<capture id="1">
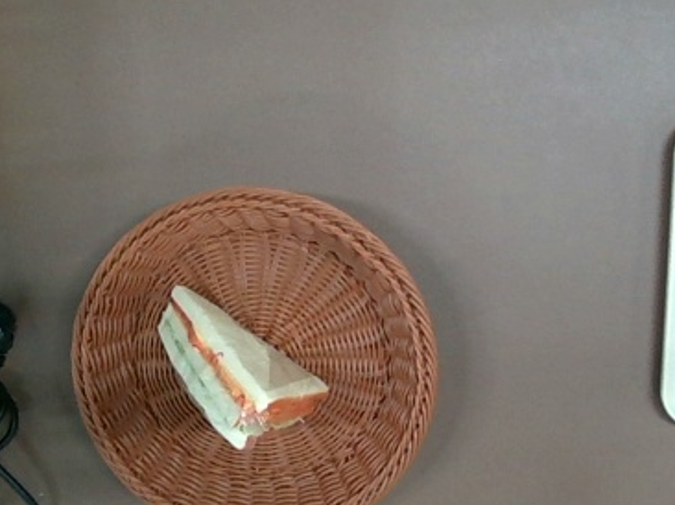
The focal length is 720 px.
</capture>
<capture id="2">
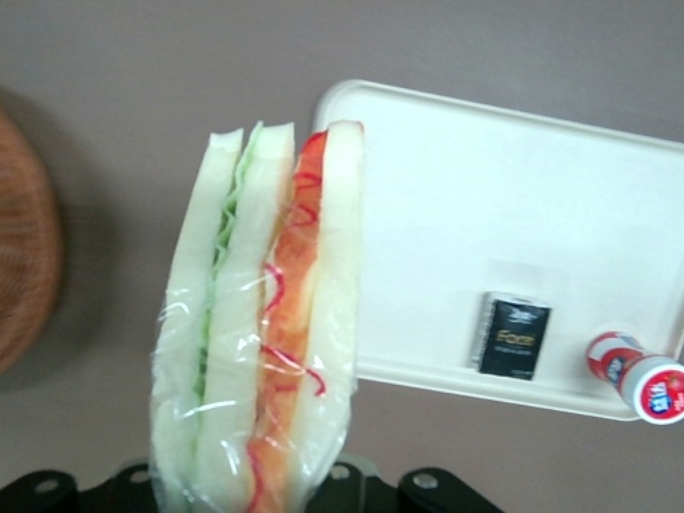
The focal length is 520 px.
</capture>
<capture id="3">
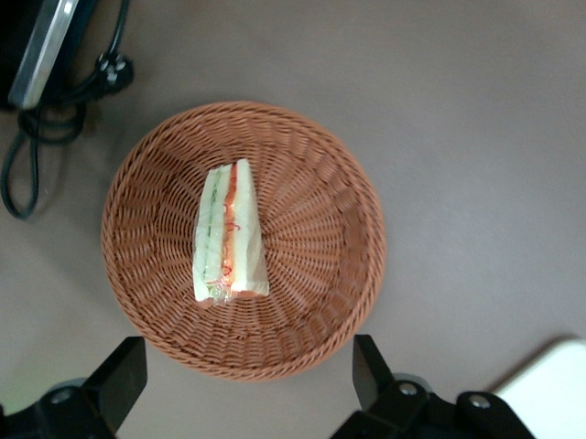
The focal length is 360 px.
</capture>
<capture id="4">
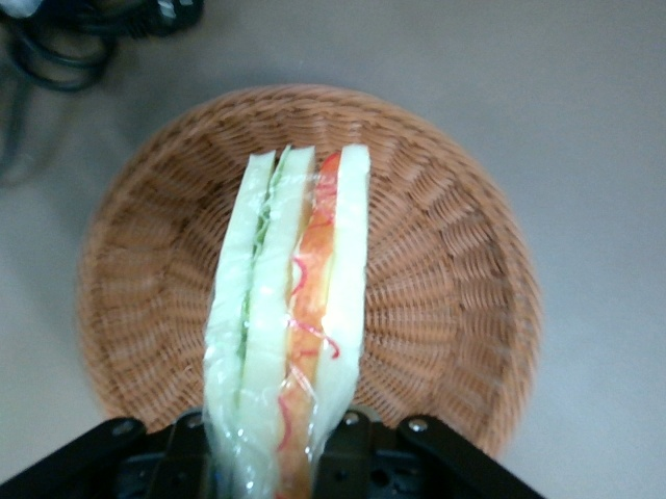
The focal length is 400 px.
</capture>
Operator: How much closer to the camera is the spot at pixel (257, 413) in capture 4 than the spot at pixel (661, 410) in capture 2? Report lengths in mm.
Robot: 329 millimetres
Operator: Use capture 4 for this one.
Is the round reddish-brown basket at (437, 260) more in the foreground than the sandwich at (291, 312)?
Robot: no
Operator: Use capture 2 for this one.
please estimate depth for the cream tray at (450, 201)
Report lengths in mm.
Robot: 472 millimetres
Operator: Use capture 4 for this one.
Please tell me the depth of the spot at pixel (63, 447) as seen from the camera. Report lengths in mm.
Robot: 101 millimetres
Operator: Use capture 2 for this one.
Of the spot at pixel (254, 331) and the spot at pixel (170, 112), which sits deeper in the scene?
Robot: the spot at pixel (170, 112)
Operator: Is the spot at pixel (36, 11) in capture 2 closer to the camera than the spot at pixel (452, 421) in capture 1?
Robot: yes
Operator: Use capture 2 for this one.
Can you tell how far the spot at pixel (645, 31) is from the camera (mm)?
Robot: 449 millimetres
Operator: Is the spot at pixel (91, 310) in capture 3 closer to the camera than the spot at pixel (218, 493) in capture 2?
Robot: no
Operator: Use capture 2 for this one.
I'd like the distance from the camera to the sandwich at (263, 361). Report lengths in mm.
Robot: 105 millimetres
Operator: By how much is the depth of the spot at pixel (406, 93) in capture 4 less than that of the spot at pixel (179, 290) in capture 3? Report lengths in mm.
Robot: 138 millimetres
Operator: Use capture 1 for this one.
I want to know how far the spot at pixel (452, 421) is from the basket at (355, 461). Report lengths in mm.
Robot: 93 millimetres
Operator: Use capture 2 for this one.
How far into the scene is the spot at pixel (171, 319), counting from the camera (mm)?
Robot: 111 millimetres
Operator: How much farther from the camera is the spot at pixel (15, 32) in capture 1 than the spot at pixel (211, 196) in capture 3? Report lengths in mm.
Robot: 235 millimetres
